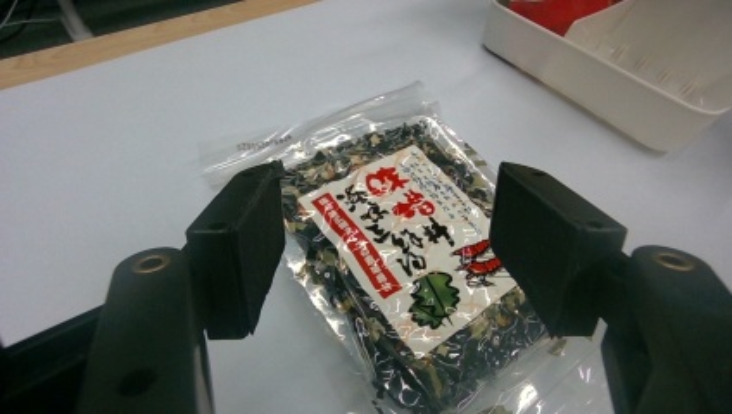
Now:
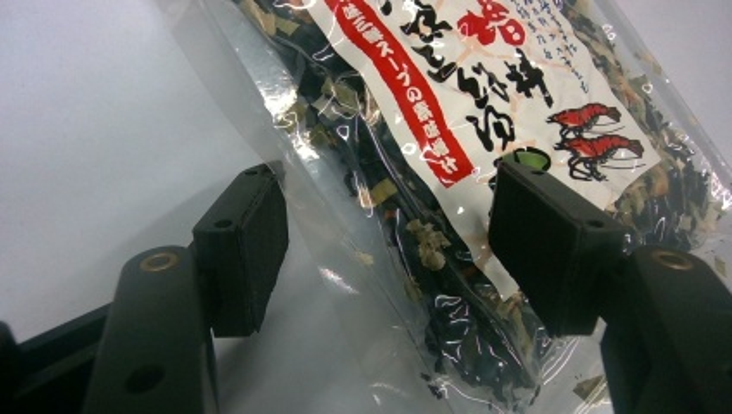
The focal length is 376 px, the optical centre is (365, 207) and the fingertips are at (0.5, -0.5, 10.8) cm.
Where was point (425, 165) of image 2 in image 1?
[372, 288]
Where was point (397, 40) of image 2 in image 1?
[356, 225]
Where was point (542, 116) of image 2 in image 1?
[447, 252]
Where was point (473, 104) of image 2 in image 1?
[401, 251]
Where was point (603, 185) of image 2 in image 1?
[490, 288]
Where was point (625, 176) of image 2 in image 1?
[510, 281]
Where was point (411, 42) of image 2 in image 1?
[365, 224]
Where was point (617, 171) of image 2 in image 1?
[504, 279]
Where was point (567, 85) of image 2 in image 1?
[464, 232]
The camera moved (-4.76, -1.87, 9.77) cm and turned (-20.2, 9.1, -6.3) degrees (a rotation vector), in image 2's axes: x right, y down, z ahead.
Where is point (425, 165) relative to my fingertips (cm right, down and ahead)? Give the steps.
In image 1: (372, 288)
Lens distortion: small
With the camera's turn undone = (372, 288) rotated by (20.2, -9.1, 6.3) degrees = (310, 151)
Parallax in x = 310 - 425 = -115 px
Pixels from centre = 310 - 365 = -55 px
Depth = (focal length · move right - pixels from centre · move ahead) / parallax = (376 · (-4.76) - (-55) · 9.77) / (-115) = (-1789.76 - (-537.35)) / (-115) = -1252.41 / (-115) = 10.9 cm
Right of the camera = (x - centre x) · depth / focal length = (425 - 365) · 10.9 / 376 = 1.7 cm
Down from the camera = (y - centre y) · depth / focal length = (165 - 207) · 10.9 / 376 = -1.2 cm
Offset = (right, down, depth) - fingertips = (1.7, -1.2, 10.9) - (0.5, -0.5, 10.8) = (1.2, -0.7, 0.1) cm
Between the fingers? yes
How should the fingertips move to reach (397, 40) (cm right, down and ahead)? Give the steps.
In image 1: (356, 225)
Lens distortion: small
With the camera's turn undone = (356, 225) rotated by (20.2, -9.1, 6.3) degrees = (299, 83)
Parallax in x = 299 - 397 = -98 px
Pixels from centre = 299 - 365 = -66 px
Depth = (focal length · move right - pixels from centre · move ahead) / parallax = (376 · (-4.76) - (-66) · 9.77) / (-98) = (-1789.76 - (-644.82)) / (-98) = -1144.94 / (-98) = 11.7 cm
Right of the camera = (x - centre x) · depth / focal length = (397 - 365) · 11.7 / 376 = 1.0 cm
Down from the camera = (y - centre y) · depth / focal length = (40 - 207) · 11.7 / 376 = -5.2 cm
Offset = (right, down, depth) - fingertips = (1.0, -5.2, 11.7) - (0.5, -0.5, 10.8) = (0.5, -4.7, 0.9) cm
Between the fingers? no
